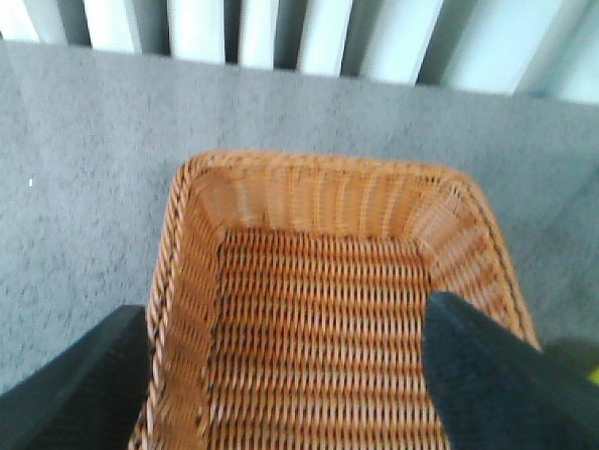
How much distance separates the camera from the spot at (564, 16)? No need to be exact.
Roughly 21 in from the viewpoint.
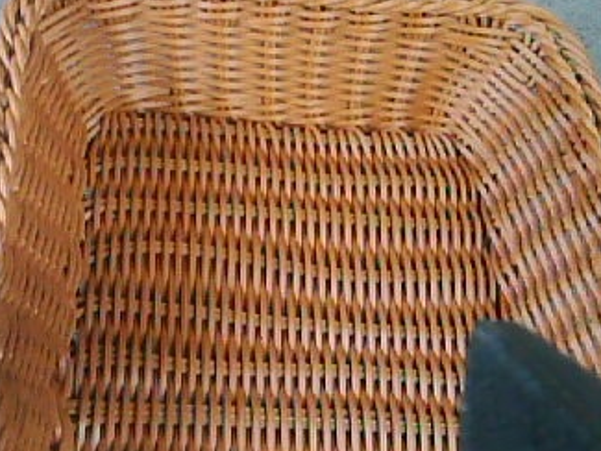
How much distance separates the camera from the spot at (45, 268)? No need to be exact.
Roughly 13 in from the viewpoint.
